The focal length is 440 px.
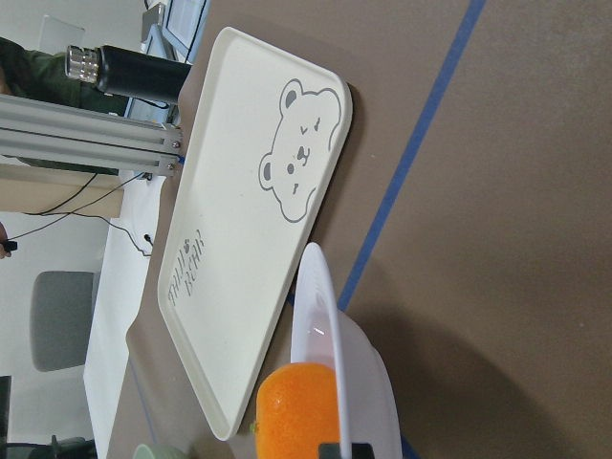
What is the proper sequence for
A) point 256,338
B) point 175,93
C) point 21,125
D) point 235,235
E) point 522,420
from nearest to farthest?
point 522,420 → point 256,338 → point 235,235 → point 21,125 → point 175,93

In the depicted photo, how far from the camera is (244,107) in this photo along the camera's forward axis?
0.462 metres

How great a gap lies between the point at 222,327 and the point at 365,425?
1.148 ft

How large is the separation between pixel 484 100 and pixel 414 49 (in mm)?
67

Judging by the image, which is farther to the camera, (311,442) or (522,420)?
(522,420)

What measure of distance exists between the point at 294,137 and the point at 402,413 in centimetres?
23.5

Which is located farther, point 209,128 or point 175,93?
point 175,93

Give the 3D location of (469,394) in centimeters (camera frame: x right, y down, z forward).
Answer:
(8.9, 9.1, 24.0)

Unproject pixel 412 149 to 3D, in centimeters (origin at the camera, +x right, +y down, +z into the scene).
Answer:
(6.8, -5.0, 28.1)

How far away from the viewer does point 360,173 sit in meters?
0.318

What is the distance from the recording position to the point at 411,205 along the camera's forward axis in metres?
0.279

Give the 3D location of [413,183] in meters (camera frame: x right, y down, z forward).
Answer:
(0.068, -0.028, 0.279)

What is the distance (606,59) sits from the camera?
0.639ft

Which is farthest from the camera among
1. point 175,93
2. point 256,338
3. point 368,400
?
point 175,93

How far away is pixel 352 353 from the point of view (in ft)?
0.575

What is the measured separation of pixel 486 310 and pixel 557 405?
0.176 feet

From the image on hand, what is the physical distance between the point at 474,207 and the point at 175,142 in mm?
460

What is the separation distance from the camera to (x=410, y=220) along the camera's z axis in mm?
279

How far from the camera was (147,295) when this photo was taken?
27.59 inches

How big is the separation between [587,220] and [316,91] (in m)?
0.229

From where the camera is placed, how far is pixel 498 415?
0.227 m

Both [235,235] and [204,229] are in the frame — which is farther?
[204,229]

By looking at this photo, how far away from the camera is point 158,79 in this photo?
0.696 m
